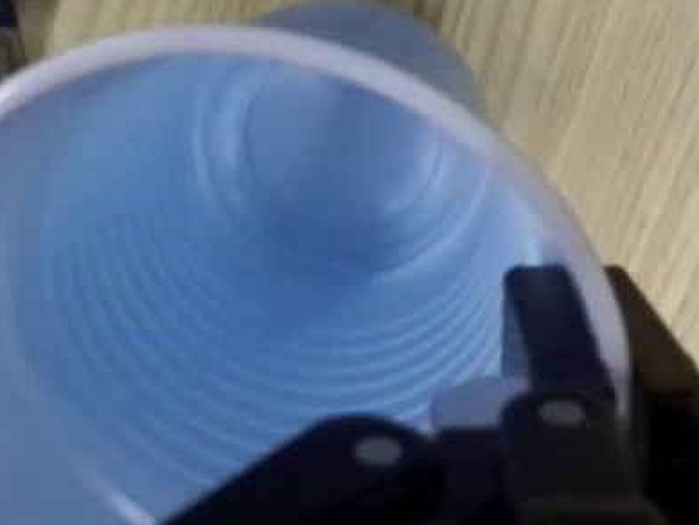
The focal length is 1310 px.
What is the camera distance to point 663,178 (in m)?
0.295

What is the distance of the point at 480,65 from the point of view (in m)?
0.288

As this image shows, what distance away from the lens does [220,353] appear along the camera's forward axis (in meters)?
0.232

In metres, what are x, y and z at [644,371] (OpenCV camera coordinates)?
(0.031, 0.011, 0.139)

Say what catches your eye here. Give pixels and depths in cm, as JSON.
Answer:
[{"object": "blue cup", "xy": [184, 245], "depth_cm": 24.1}]

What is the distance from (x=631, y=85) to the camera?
287 millimetres

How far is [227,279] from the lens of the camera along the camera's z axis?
0.805 feet

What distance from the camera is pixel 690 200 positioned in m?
0.296

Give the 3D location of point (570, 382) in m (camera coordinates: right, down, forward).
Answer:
(0.022, 0.012, 0.130)

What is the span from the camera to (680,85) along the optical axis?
0.286 metres

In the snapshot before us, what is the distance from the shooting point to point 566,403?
12.5 cm
